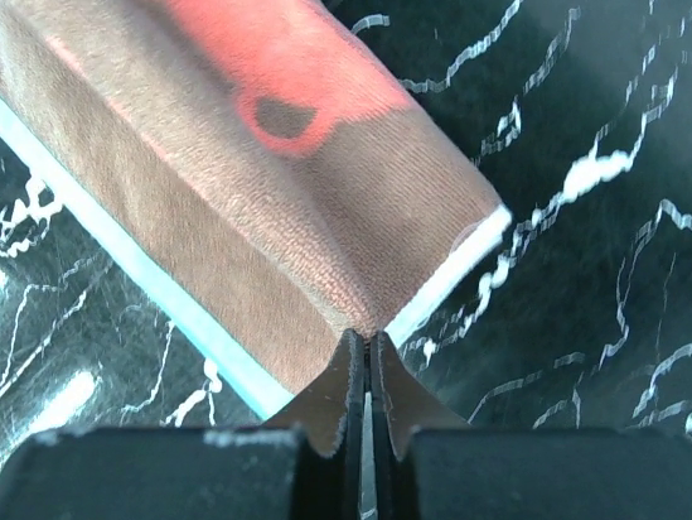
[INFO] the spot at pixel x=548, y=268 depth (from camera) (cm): 20.1
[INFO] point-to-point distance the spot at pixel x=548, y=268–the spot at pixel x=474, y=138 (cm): 6.2
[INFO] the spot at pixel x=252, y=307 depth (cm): 21.7
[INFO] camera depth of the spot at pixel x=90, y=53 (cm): 20.7
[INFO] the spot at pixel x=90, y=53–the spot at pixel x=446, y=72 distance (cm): 14.5
